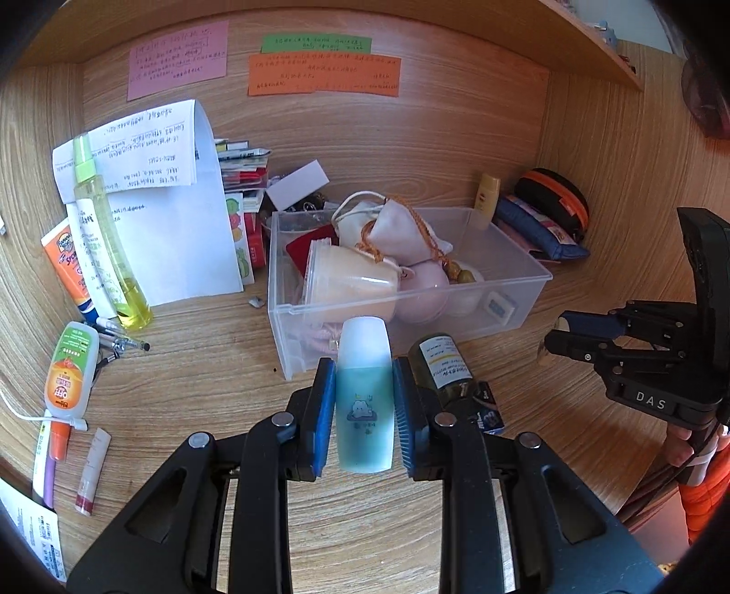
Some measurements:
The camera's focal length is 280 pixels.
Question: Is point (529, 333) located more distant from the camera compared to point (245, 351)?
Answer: yes

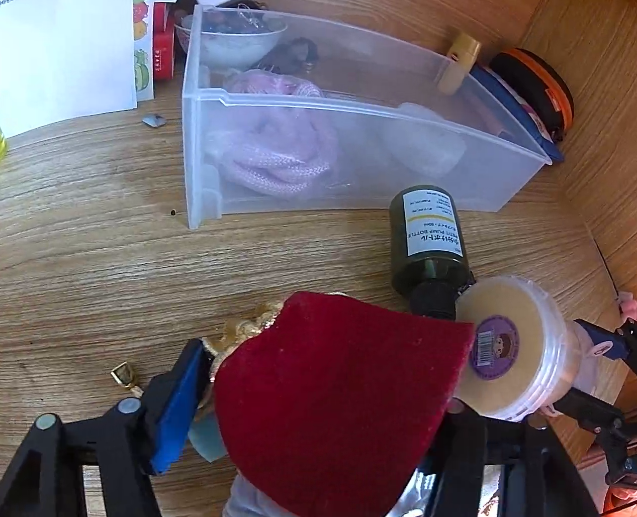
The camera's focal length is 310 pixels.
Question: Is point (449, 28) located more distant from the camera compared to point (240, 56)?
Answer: yes

